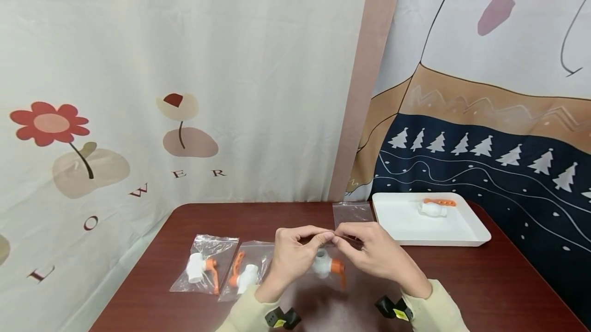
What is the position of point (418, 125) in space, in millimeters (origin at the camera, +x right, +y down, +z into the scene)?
(295, -113, 559)

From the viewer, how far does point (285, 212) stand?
2.345 feet

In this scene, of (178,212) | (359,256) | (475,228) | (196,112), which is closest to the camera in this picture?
(359,256)

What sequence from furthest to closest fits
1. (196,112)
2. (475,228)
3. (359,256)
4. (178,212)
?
(178,212), (475,228), (196,112), (359,256)

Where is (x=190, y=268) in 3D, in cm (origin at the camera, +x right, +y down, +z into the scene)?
(-27.6, 28.0, 53.2)

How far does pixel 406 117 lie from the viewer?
534 millimetres

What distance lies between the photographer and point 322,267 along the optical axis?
1.369 ft

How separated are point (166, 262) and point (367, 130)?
65.5 cm

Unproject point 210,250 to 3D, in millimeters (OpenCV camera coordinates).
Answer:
(-254, 259, 595)

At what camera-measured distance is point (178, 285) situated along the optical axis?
1.630 feet

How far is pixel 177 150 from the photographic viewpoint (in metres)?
0.598

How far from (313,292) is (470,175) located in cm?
56.5

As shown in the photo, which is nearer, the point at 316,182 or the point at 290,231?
the point at 290,231

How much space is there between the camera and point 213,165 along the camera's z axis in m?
0.640

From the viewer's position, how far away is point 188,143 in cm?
58.6

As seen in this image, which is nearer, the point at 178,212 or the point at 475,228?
the point at 475,228

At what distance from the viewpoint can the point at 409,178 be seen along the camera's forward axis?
67.3 cm

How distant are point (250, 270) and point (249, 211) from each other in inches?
9.29

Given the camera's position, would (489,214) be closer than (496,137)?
No

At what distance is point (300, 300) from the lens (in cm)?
48.2

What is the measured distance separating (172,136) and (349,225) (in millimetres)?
506

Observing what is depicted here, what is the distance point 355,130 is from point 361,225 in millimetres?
281

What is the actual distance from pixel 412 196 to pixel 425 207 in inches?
2.36
